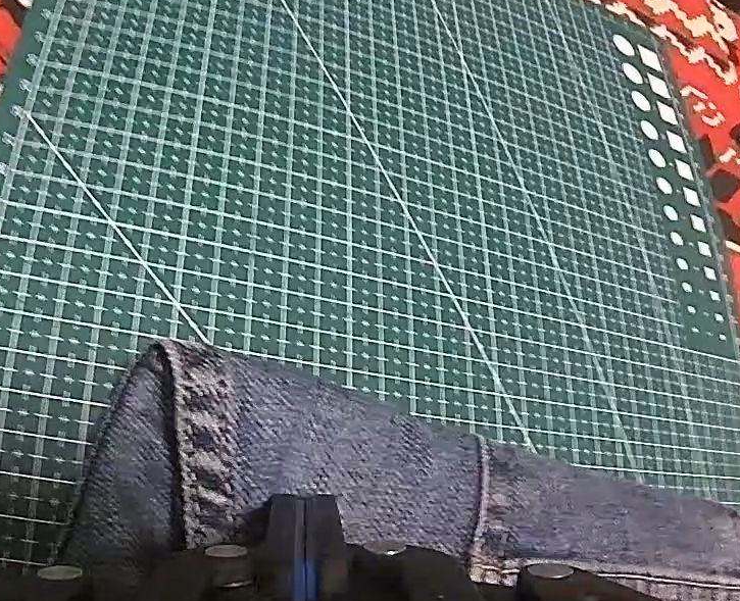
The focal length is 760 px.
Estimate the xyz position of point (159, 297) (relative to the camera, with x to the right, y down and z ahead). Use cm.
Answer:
(-5.5, -0.1, 19.4)

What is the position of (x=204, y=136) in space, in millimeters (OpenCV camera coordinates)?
(-49, -50, 222)

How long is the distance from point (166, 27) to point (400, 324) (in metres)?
0.124

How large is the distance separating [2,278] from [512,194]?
178 millimetres

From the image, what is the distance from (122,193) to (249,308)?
1.90 inches

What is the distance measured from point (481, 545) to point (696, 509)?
0.292ft

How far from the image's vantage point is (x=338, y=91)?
0.255 meters

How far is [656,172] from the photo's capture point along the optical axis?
1.062ft

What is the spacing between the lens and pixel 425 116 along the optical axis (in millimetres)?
269

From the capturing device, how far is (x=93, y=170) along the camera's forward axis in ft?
0.655

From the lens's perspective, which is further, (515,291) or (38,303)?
(515,291)

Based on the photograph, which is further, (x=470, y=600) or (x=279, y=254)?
(x=279, y=254)

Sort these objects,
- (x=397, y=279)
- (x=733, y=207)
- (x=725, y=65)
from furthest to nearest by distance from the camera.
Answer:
(x=725, y=65) → (x=733, y=207) → (x=397, y=279)

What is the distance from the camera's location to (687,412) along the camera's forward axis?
27.1 cm

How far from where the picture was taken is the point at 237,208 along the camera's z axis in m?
0.217

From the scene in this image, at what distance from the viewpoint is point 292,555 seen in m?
0.115

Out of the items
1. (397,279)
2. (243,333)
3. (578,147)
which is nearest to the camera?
(243,333)

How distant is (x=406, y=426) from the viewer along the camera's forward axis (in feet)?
0.598

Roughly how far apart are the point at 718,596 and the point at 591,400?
0.262 feet

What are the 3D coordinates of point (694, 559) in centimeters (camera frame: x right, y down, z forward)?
(9.9, 7.6, 20.3)

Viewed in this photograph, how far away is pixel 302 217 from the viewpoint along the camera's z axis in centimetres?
22.6

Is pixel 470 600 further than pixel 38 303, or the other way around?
pixel 38 303

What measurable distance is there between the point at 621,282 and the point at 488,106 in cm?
8.5
